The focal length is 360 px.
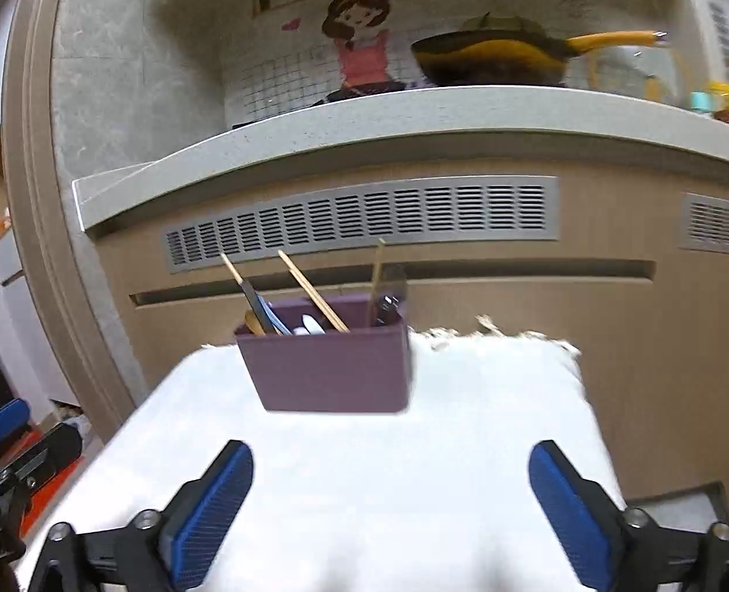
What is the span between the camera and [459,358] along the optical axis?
0.43m

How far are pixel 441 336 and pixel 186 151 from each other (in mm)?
442

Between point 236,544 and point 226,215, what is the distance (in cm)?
41.8

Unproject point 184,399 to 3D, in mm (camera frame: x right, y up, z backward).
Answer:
(-257, -137, -443)

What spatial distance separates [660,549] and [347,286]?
46.2 centimetres

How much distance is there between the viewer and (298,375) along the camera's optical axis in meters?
0.36

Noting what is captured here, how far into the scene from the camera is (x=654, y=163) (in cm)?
31.5

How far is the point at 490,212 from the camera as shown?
402 mm

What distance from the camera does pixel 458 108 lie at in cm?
34.4

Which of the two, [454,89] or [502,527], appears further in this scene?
[454,89]

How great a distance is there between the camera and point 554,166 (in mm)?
360

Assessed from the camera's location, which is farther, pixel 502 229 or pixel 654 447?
pixel 654 447

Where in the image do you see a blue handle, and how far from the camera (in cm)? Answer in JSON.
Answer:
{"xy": [269, 316], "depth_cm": 40.1}

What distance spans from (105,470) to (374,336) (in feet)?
1.24

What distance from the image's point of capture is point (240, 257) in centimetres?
50.4

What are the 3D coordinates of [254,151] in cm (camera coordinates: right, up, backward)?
(-14.0, 18.6, -41.4)

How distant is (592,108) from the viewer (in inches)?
11.79

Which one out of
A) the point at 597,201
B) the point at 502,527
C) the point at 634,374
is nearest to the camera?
the point at 502,527
